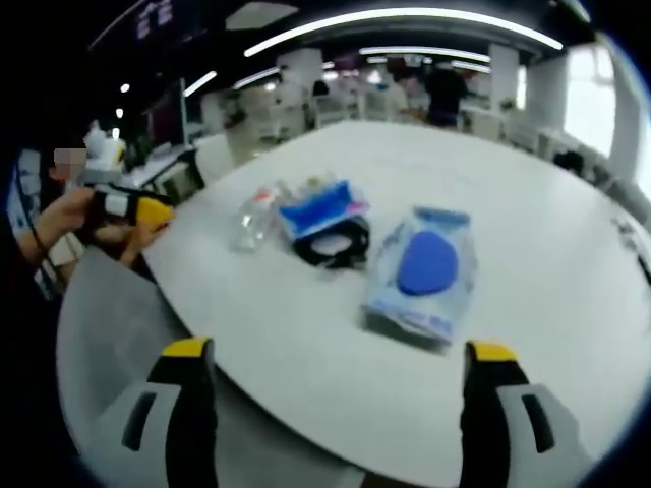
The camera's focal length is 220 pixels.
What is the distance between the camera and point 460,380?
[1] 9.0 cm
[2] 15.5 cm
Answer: [2]
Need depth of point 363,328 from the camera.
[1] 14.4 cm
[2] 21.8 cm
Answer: [2]
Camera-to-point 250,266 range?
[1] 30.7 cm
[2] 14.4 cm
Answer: [1]
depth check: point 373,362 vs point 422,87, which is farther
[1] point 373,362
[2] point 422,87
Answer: [2]
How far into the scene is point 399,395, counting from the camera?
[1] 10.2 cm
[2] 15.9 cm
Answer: [2]
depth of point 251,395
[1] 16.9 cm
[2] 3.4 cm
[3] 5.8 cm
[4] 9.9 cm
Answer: [1]
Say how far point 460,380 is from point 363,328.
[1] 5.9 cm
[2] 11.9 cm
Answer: [2]
